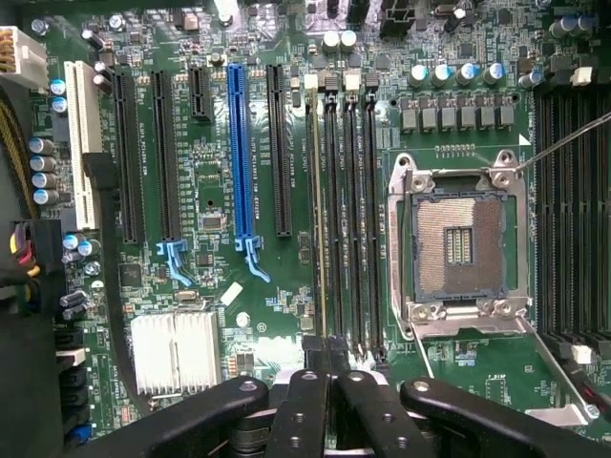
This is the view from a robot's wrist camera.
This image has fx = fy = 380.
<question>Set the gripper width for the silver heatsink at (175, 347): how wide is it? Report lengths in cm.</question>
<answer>5</answer>
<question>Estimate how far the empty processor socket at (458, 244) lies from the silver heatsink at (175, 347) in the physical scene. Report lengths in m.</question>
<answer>0.16</answer>
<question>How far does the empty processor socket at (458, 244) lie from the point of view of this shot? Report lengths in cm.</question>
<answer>21</answer>
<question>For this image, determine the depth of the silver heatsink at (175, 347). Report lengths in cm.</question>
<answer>20</answer>
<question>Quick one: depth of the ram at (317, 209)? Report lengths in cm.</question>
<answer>21</answer>
